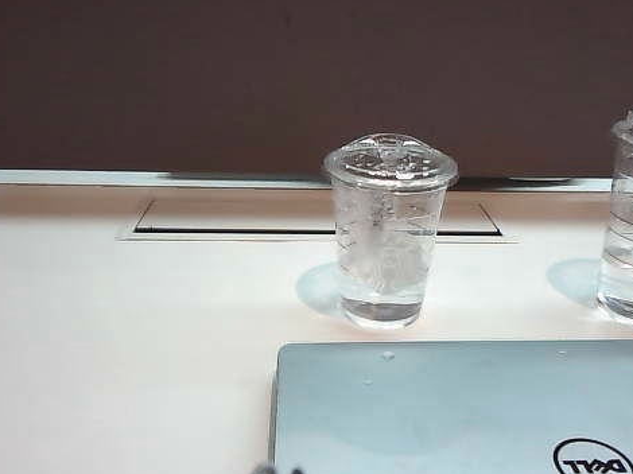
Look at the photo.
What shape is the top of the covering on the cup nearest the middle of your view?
It is round and slightly domed.

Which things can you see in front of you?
I can see two clear plastic cups and a closed Dell laptop on a pale tabletop.

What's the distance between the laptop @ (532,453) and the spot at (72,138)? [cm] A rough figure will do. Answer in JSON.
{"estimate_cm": 60}

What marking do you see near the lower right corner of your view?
A circled black Dell logo

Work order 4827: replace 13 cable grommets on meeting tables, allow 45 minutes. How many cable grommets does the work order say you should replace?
The work order says to replace 13 cable grommets.

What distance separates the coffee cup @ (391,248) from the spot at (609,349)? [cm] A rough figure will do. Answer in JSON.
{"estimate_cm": 16}

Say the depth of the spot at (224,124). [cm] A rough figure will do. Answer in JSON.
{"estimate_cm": 71}

